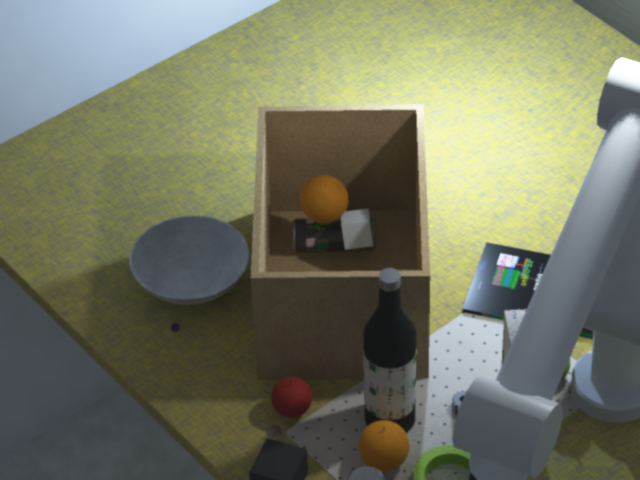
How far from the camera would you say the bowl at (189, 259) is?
roughly 11.5 ft
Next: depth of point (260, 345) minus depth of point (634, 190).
roughly 1.4 ft
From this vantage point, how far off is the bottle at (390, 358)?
roughly 10.2 ft
